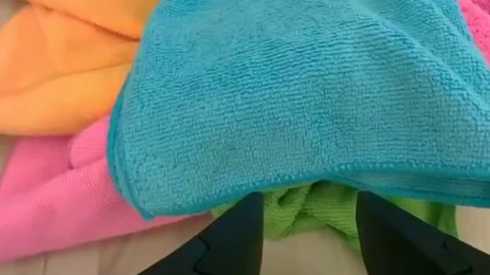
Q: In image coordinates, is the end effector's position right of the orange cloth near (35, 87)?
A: Yep
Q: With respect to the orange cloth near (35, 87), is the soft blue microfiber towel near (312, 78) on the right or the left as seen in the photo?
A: Right
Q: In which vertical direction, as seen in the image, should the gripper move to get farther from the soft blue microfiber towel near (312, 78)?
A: Down
